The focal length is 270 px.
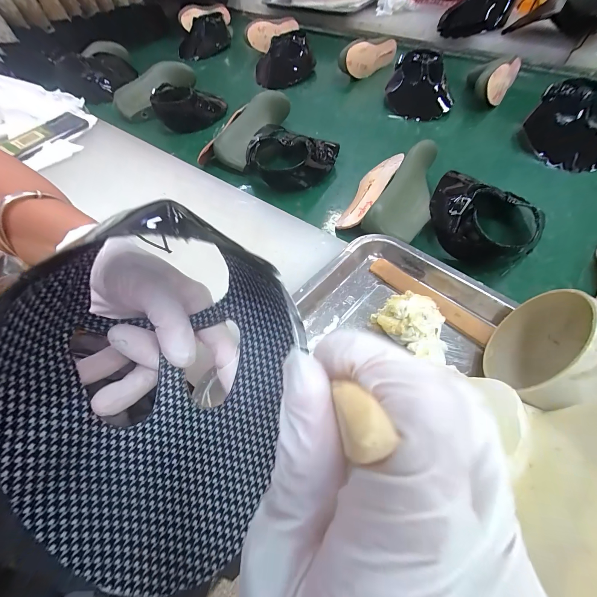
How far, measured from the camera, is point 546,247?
0.38m

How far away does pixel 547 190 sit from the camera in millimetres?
440

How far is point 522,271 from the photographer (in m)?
0.37

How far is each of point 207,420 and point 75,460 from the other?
0.222 feet

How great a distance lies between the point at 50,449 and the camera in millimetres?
135

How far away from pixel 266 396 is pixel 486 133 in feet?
2.20

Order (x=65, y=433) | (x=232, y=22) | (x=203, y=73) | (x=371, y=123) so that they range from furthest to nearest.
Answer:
1. (x=232, y=22)
2. (x=203, y=73)
3. (x=371, y=123)
4. (x=65, y=433)

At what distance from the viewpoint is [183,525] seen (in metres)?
0.15

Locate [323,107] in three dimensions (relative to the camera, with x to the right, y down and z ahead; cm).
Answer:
(6.0, -45.4, 64.6)

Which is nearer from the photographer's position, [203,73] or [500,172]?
[500,172]

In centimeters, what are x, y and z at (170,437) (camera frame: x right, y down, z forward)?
(-7.9, 8.5, 16.7)

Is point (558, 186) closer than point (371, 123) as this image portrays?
Yes

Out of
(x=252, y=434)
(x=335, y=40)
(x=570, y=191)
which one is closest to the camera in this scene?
(x=252, y=434)

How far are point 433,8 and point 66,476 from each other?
50.43 inches

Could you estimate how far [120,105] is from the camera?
67.4 cm

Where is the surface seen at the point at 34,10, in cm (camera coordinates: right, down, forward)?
(-71.6, -77.9, 73.4)

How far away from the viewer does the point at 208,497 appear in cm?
16.2

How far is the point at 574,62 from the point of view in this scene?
0.62 metres

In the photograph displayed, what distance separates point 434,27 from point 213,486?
1.15 meters

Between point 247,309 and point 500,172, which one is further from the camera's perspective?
point 500,172

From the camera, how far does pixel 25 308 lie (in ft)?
0.40

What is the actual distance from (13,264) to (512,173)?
0.97 m

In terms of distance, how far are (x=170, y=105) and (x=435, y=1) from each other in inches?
34.67
